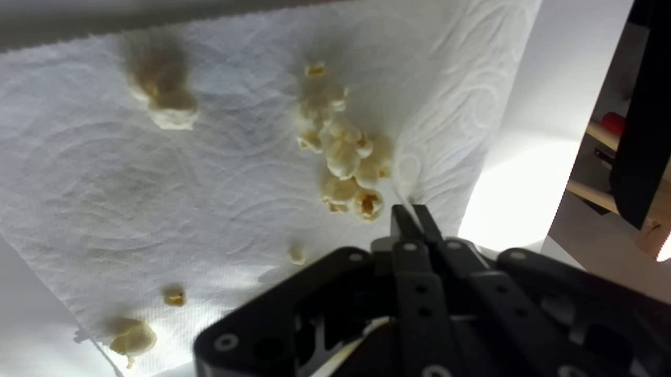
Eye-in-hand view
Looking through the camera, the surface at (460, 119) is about 0.179m away.
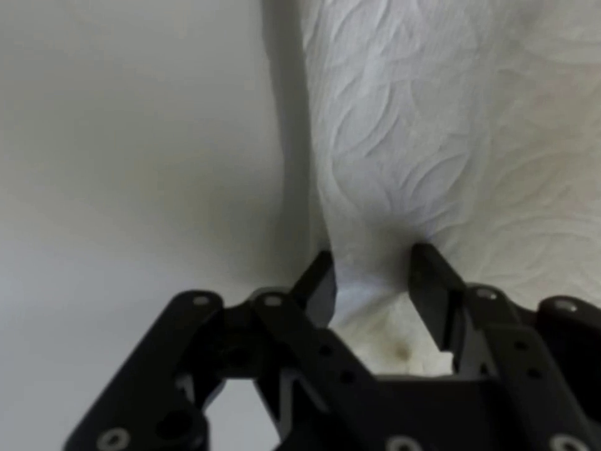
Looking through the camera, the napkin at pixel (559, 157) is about 0.149m away.
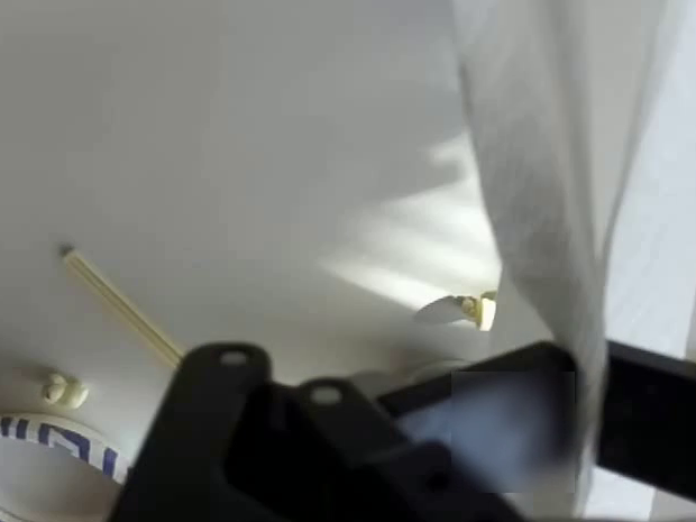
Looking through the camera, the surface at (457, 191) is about 0.346m away.
